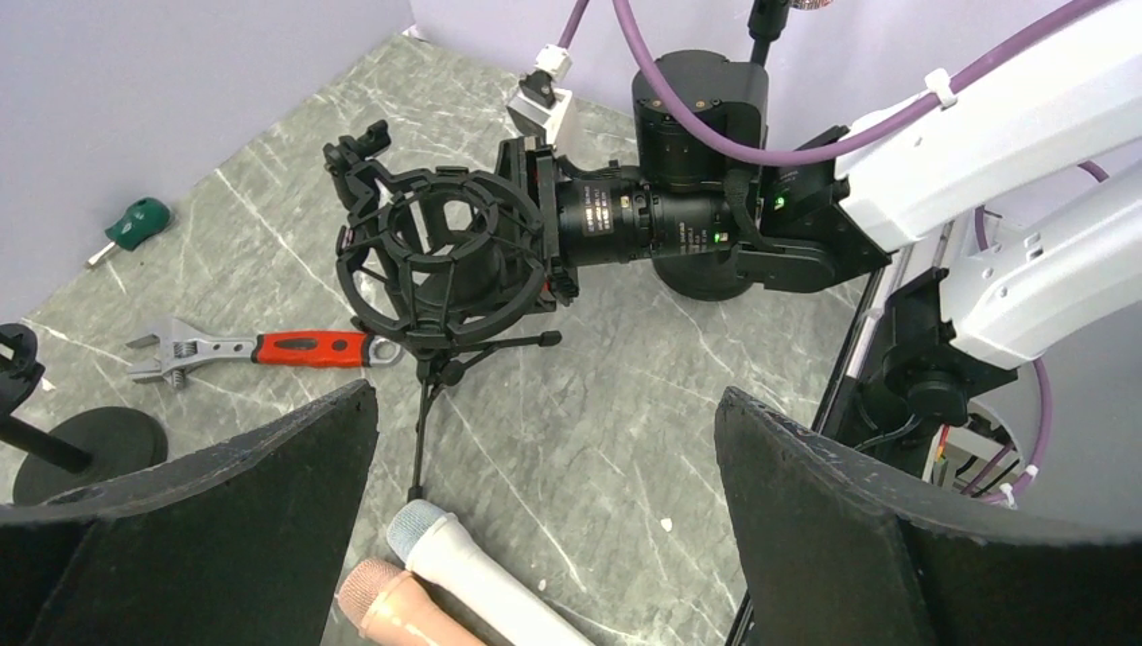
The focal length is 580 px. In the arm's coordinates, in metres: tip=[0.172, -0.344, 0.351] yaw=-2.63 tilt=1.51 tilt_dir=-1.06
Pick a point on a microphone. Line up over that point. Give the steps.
Microphone: at (438, 551)
Where the gripper would land: (558, 612)
Error right in the image: about -0.085 m
Error up in the image: about 0.034 m
Image right, in the arm's axes = (cos(yaw), sin(yaw)) = (cos(-2.63), sin(-2.63)) = (-0.872, -0.490)
Image up, in the arm's axes = (-sin(yaw), cos(yaw)) = (0.490, -0.872)
Move = error right * image right + error up * image up = -0.085 * (-0.872, -0.490) + 0.034 * (0.490, -0.872) = (0.091, 0.012) m
New position = tip + move = (0.172, -0.344) + (0.091, 0.012) = (0.263, -0.332) m
Distance to move = sqrt(0.091^2 + 0.012^2) = 0.092 m
Lined up before the move (within 0.02 m)? 0.092 >= 0.02, so no
